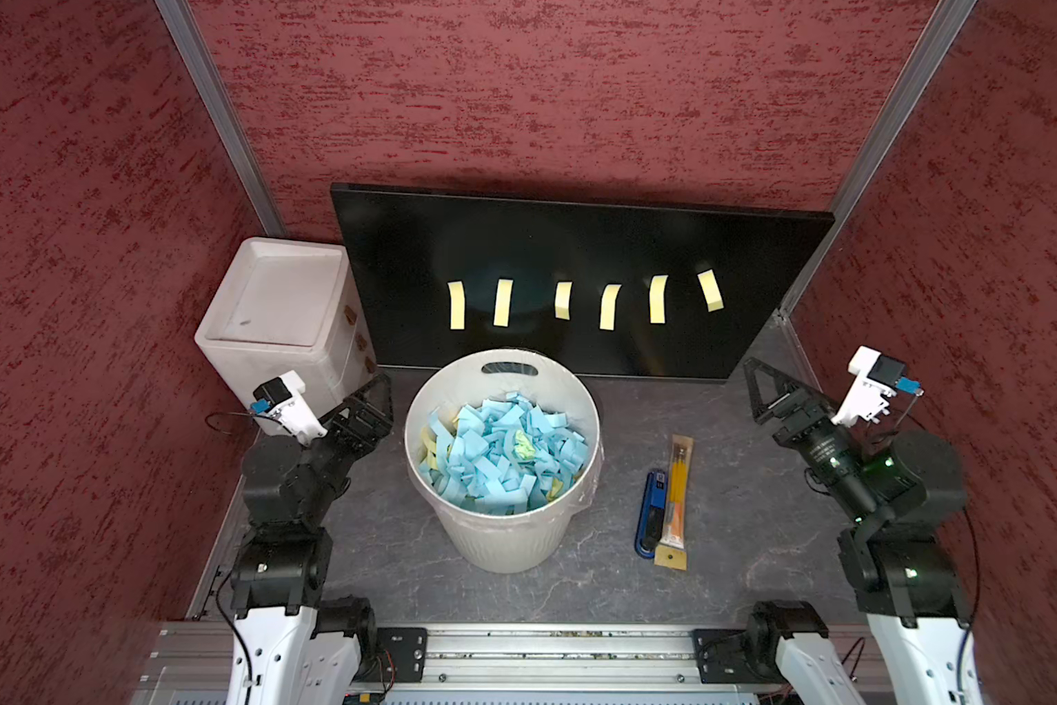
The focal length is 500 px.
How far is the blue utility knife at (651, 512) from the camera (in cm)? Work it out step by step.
Physical size ≈ 15.0 cm
Edges: (644, 556), (658, 469)
Size in the image = √((658 − 644)² + (556 − 469)²) = 88 px
Distance from the camera = focal length × physical size ÷ size in the image = 500 × 15.0 ÷ 88 = 85.2 cm
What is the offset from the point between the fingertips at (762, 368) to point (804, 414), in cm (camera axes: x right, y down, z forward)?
0.4, 4.7, -8.8
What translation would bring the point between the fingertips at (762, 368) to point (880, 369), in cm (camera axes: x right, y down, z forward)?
8.0, -0.3, -9.7
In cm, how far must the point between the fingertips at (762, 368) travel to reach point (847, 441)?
12.8
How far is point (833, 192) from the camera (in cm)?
103.6
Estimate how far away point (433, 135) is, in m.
0.941
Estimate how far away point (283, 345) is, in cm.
82.5
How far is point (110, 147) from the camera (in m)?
0.672
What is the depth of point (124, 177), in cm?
69.3
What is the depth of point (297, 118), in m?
0.918
